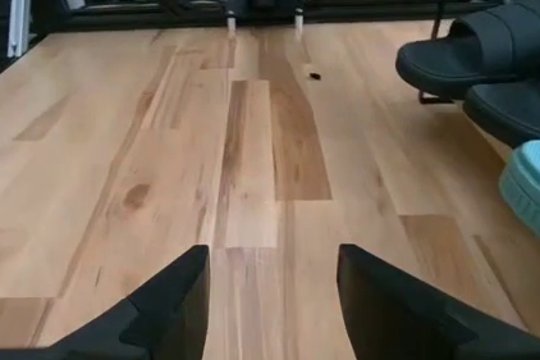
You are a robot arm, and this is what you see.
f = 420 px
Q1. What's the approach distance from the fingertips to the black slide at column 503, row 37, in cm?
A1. about 24.3 centimeters

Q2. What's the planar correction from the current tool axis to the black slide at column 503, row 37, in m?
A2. right: 0.192 meters, up: 0.054 meters

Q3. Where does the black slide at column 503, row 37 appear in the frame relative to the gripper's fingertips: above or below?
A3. above

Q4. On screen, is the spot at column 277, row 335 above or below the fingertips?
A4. below

